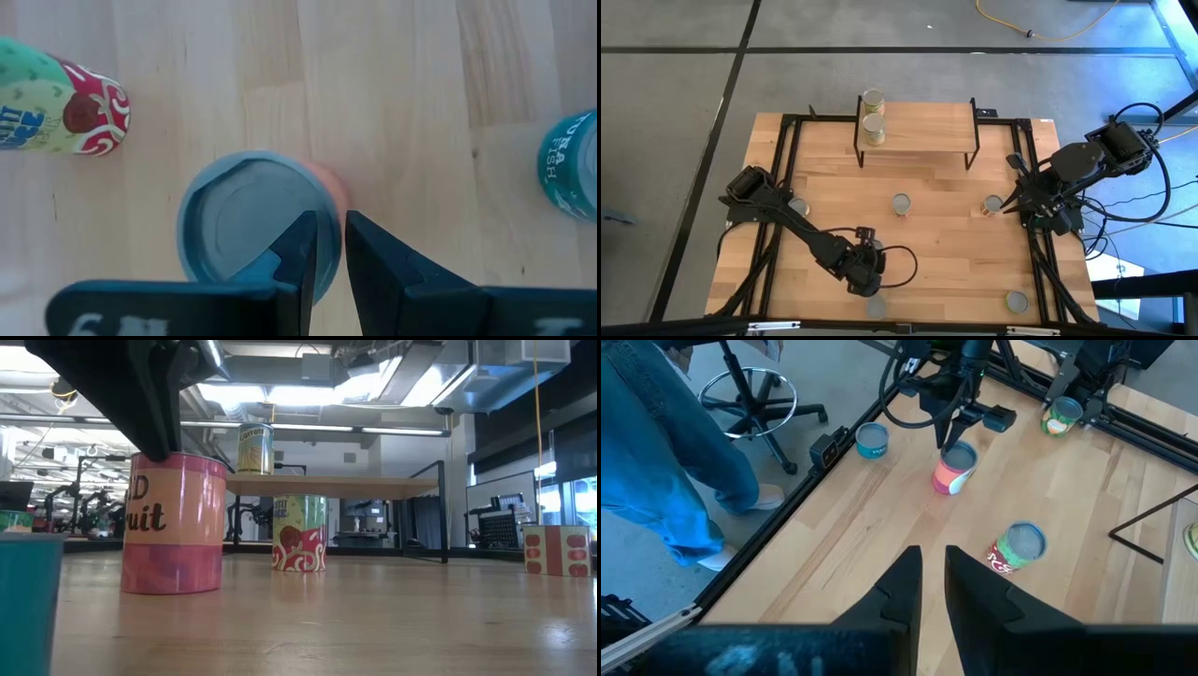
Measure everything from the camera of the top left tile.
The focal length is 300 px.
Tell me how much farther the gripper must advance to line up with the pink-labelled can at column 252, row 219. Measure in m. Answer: 0.009
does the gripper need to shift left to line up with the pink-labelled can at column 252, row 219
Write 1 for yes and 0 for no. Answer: 1
